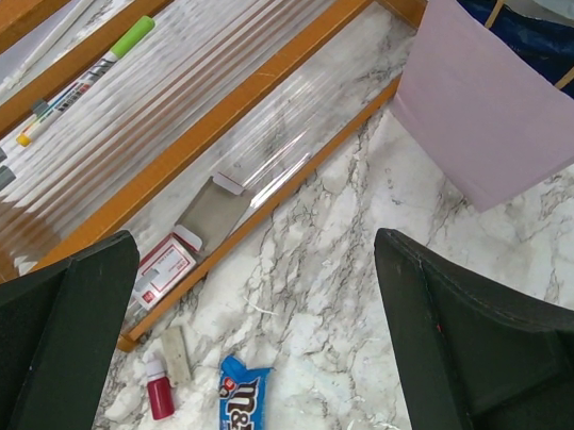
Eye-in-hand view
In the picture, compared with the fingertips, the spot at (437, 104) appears higher.
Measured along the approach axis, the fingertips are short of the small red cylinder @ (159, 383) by 2.7 cm.
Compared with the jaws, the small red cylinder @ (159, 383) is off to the left.
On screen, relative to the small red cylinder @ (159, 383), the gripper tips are higher.
